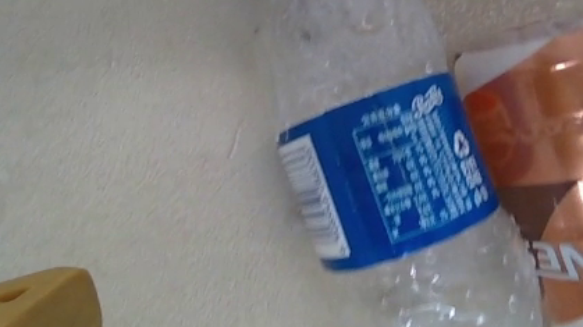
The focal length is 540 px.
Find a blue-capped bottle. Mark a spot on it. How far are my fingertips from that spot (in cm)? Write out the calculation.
Where the fingertips would meet: at (353, 286), depth ≈ 9.4 cm
Blue-capped bottle: at (390, 182), depth ≈ 13.7 cm
Forward = object depth − fingertip depth = 13.7 − 9.4 = 4.3 cm
Right of the fingertips ≈ 1.0 cm
Down from the fingertips ≈ -1.0 cm
Distance = √(forward² + right² + down²) = √(4.3² + 1.0² + (-1.0)²) = 4.5 cm
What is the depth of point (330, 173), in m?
0.142
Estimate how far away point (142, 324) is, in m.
0.165
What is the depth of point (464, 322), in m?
0.141
